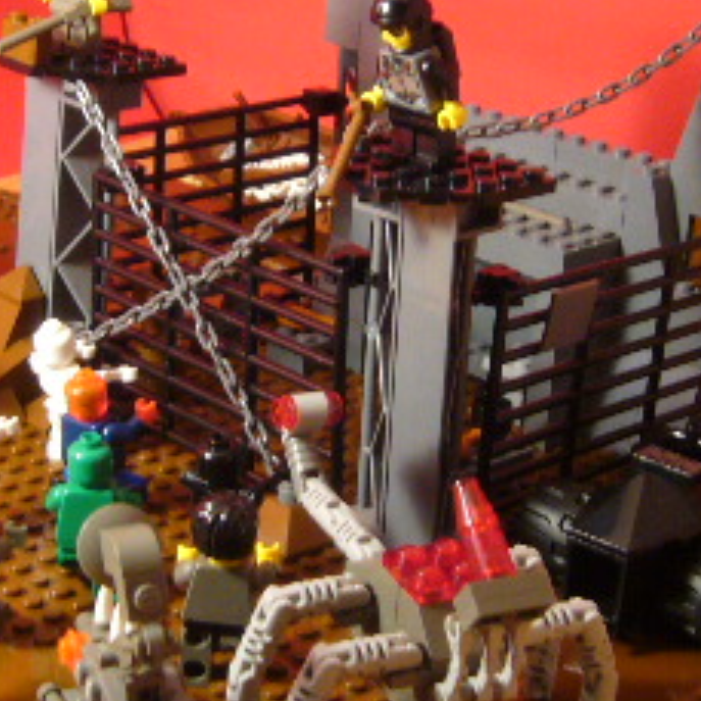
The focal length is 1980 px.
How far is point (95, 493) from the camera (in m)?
0.45
